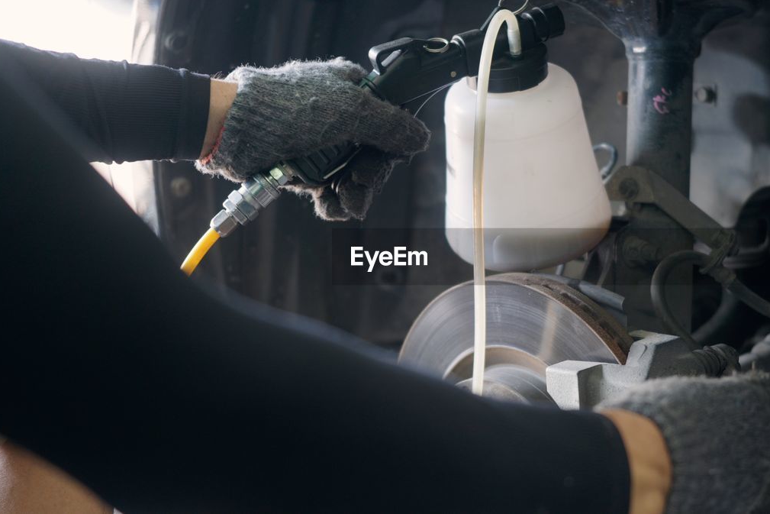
How far apart, point to point, are the white plastic reservoir bottle located at (x=524, y=173) and the black tool handle located at (x=422, y=79)? (Unit: centimetres) 12.7 cm
What's the z-distance of point (x=15, y=271) from the camera? (Unit: centimetres) I'd say 67.2 cm.
How far is it from the white hose located at (x=478, y=185) over to the brake disc rotor located at (x=513, y=334)? (Unit: centimetres) Just about 18.9 cm.
please estimate depth for the brake disc rotor
(Unit: centimetres) About 113.9 cm from the camera.
the depth at the white plastic reservoir bottle? (Unit: centimetres) It's about 110.1 cm away.
Does the camera see point (x=336, y=361) from a shorter distance than the gray knit glove located at (x=310, y=127)? Yep.
Looking at this photo, is the white hose located at (x=478, y=185) or point (x=156, y=24) farther from where the picture was taken? Farther: point (x=156, y=24)
what depth is the black tool handle at
(Unit: centimetres) Approximately 105.6 cm.
